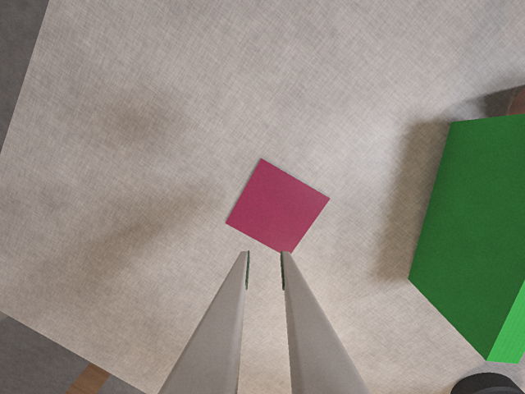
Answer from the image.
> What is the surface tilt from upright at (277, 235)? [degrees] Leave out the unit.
90
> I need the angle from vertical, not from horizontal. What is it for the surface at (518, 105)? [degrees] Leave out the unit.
0
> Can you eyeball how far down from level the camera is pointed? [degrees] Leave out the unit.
74
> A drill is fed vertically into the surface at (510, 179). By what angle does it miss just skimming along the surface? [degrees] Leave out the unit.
0
